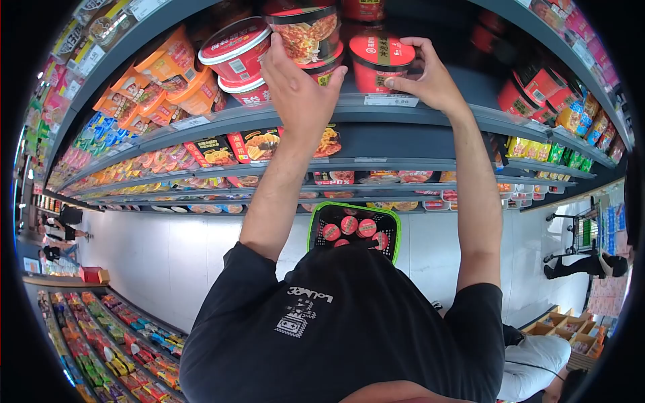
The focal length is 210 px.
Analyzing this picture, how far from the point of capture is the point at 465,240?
0.314 metres

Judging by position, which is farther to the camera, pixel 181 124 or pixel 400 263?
pixel 400 263

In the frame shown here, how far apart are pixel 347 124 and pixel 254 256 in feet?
1.495

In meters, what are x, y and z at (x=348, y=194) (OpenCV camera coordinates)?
(0.117, -0.020, 1.189)

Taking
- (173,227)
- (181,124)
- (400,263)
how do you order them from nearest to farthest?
(181,124) < (400,263) < (173,227)

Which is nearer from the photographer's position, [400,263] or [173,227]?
[400,263]

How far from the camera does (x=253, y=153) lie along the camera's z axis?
0.630 metres

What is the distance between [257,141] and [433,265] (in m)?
1.687

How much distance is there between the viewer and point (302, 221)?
5.051 feet

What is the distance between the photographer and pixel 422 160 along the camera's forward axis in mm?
683

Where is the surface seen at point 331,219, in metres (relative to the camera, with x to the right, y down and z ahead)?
(0.029, 0.149, 1.448)

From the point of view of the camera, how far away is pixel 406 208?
1430mm

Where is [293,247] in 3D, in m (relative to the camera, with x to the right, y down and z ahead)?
(-0.271, 0.390, 1.589)

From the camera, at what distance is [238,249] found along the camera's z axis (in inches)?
12.83

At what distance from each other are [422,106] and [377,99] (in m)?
0.091

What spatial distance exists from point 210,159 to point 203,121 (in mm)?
308

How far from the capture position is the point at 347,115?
0.483 metres

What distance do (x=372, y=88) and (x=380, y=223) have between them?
1057 millimetres

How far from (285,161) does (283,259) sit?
57.36 inches

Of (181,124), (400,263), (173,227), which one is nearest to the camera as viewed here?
(181,124)

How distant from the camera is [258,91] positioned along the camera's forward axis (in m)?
0.317

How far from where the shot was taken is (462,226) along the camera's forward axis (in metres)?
0.320
